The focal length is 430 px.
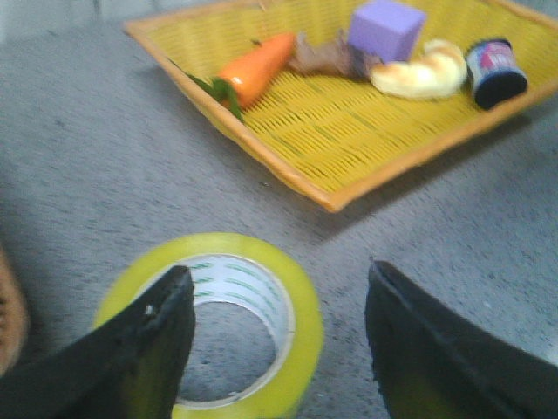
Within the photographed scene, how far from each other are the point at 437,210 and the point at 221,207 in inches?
6.98

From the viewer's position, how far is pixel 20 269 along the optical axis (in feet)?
0.92

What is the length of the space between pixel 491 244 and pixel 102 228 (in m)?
0.29

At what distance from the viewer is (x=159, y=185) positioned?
1.131 feet

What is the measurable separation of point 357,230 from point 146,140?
201 millimetres

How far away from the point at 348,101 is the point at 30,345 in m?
0.34

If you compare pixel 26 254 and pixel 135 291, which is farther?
pixel 26 254

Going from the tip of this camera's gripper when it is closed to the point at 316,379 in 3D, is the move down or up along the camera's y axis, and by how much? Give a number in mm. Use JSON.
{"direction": "down", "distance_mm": 75}

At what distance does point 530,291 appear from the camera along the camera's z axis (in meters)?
0.31

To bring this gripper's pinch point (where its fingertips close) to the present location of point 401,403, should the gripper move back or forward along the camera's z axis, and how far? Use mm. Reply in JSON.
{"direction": "back", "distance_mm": 26}

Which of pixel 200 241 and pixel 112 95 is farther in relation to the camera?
pixel 112 95

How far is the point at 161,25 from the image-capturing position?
0.41m

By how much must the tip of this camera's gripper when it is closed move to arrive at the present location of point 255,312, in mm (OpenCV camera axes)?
(-15, 43, 157)

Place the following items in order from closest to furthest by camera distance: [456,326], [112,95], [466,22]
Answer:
[456,326], [112,95], [466,22]

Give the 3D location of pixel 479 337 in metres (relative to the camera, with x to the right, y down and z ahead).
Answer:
(0.036, 0.026, 0.077)

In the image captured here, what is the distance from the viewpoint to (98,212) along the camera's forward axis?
0.32 m

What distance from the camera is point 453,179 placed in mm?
385

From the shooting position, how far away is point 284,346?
0.21 metres

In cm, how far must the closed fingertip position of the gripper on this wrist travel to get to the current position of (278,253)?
13.5

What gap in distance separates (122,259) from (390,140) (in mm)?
258

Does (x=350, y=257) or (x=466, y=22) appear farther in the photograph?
(x=466, y=22)

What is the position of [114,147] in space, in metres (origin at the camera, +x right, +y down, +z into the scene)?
(-0.142, -0.038, 0.373)

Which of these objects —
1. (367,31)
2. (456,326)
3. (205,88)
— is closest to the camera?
(456,326)

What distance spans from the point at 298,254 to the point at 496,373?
0.25 metres

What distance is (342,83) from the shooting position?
1.549 feet

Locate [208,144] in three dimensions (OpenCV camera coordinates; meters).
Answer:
(-0.064, -0.043, 0.387)

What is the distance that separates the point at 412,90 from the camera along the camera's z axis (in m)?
0.44
